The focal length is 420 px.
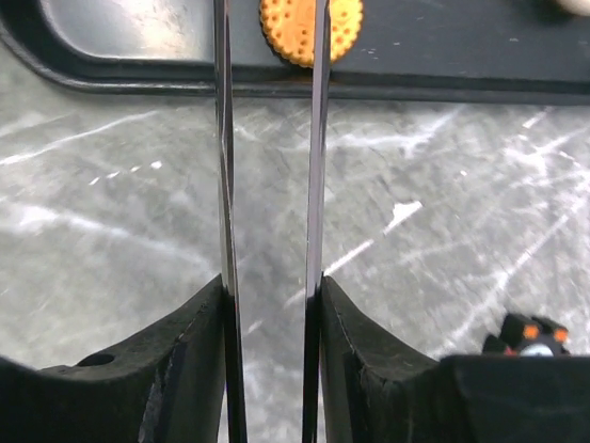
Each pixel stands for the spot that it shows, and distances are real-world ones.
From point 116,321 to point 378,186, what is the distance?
15.6cm

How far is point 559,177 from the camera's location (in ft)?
0.869

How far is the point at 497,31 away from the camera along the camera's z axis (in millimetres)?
231

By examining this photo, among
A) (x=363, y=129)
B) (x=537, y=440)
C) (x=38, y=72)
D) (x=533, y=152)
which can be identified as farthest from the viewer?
(x=533, y=152)

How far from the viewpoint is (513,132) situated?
0.249 meters

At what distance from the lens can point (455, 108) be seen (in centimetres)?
23.6

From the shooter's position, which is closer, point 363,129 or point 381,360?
point 381,360

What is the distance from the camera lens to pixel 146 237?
208mm

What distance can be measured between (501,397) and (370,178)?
0.675 feet

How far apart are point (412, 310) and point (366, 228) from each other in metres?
0.063

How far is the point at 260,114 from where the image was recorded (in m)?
0.209

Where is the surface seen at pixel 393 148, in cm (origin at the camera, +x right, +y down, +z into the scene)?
(5.4, -4.0, 23.2)

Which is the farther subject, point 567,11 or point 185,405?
point 567,11

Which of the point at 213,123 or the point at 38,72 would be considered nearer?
the point at 38,72

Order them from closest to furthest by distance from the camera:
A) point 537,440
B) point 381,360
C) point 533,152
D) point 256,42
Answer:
1. point 537,440
2. point 381,360
3. point 256,42
4. point 533,152

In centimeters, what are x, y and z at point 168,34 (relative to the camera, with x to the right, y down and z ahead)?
(-5.7, -8.4, 19.0)

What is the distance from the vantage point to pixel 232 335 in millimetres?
137

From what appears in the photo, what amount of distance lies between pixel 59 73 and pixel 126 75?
0.088ft

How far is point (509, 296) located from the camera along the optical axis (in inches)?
10.83

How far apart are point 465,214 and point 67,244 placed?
0.219 meters

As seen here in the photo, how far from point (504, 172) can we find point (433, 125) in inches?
2.26

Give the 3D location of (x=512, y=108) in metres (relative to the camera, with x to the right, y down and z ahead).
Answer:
(0.127, -0.066, 0.246)

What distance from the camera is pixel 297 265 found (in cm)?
23.2
